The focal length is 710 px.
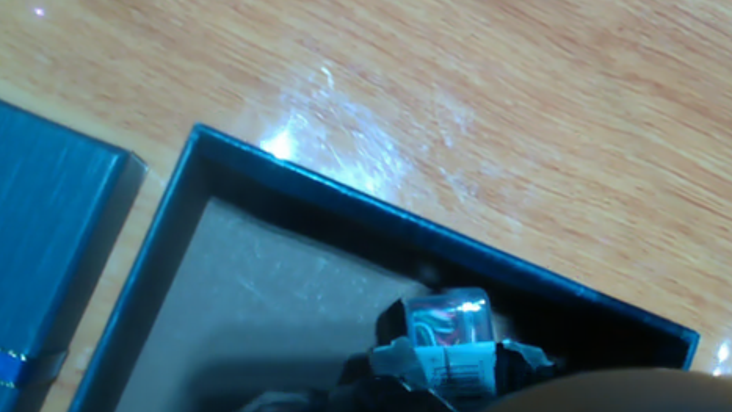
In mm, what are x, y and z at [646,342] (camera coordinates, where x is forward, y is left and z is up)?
(210, -81, -39)

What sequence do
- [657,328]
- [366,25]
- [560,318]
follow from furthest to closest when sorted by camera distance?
[366,25] > [560,318] > [657,328]

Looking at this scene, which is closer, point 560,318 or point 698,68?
point 560,318

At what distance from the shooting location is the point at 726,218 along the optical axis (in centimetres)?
27.7

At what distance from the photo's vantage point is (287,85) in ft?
0.86

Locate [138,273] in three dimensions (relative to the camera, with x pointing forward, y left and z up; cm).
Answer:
(17.8, 5.8, -1.7)

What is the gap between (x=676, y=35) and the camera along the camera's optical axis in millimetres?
283

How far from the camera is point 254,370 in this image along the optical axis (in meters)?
0.25

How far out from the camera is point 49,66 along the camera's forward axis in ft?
0.82

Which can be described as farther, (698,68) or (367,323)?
(698,68)

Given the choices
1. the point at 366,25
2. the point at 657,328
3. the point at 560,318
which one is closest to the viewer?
the point at 657,328

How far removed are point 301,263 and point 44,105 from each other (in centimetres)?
10.8

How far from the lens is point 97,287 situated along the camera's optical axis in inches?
9.53

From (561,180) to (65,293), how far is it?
0.18 m

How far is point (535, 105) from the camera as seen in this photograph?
10.72 inches

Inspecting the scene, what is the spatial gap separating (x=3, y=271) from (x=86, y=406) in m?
0.06

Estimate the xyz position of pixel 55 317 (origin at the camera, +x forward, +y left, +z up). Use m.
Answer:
(0.214, 0.095, -0.034)

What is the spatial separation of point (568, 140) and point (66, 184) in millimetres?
179

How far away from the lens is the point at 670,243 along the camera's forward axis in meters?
0.27

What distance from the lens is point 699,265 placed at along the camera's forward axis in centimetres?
27.4

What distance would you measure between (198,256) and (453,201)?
0.312 ft

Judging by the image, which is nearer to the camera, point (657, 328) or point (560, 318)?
point (657, 328)

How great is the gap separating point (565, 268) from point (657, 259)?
1.40 inches
